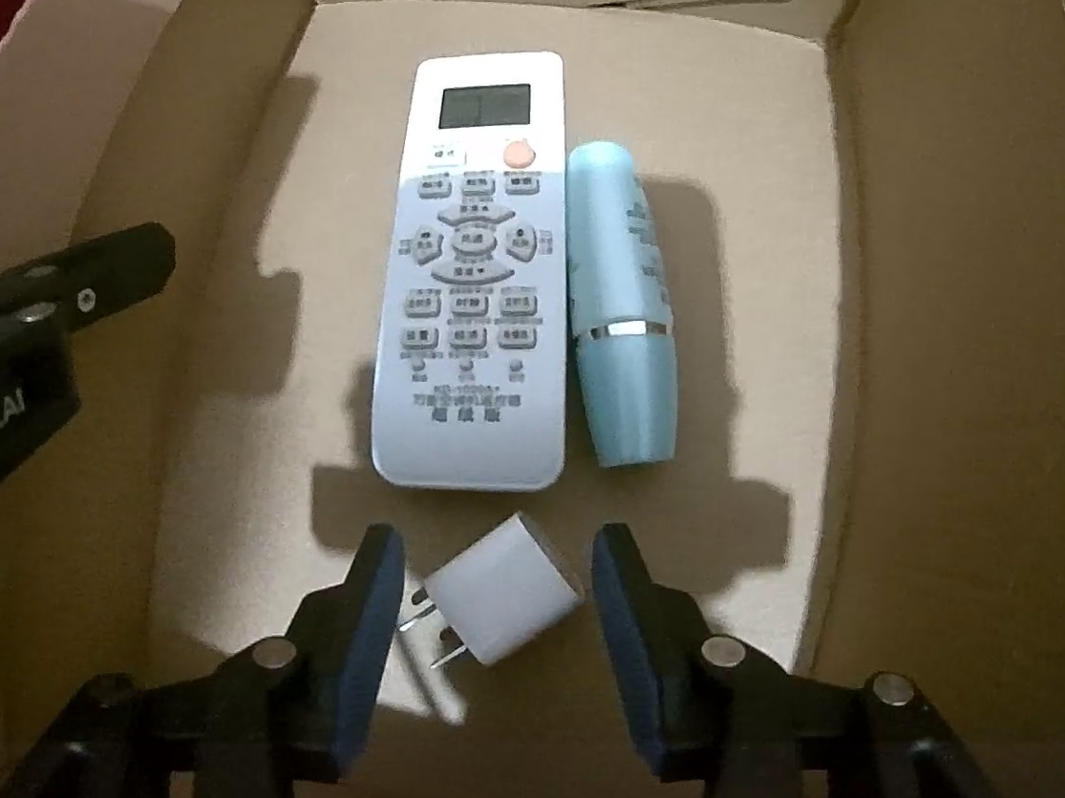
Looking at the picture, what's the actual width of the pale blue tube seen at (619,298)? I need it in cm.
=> 2.4 centimeters
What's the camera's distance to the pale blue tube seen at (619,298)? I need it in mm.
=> 138 millimeters
